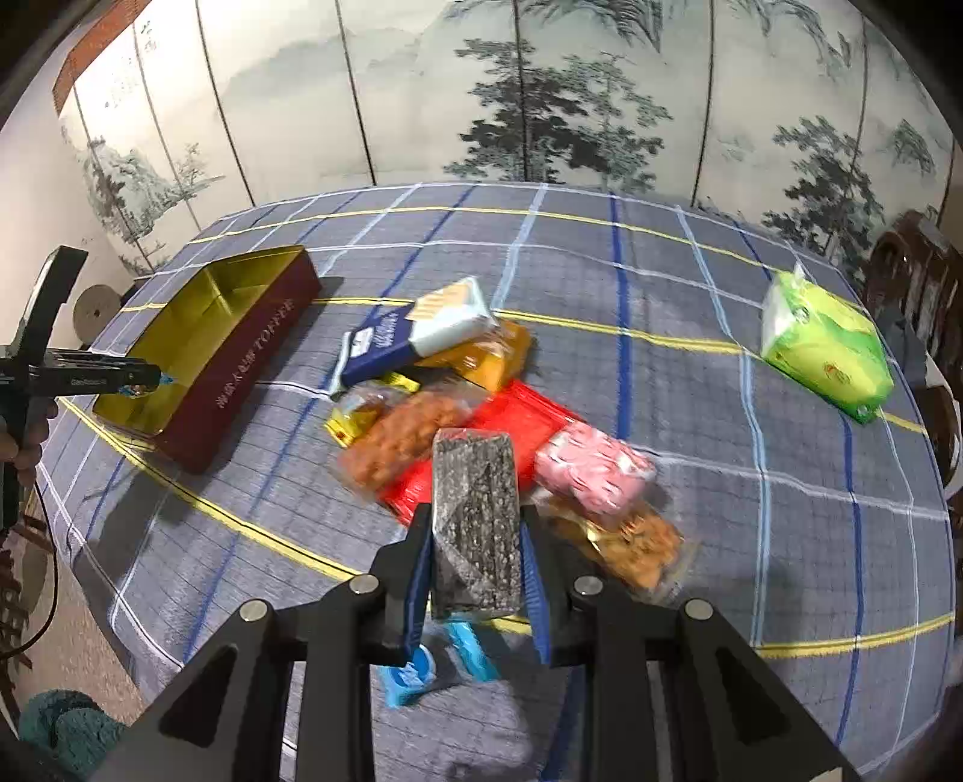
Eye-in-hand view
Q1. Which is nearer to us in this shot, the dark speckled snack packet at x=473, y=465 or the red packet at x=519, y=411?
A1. dark speckled snack packet

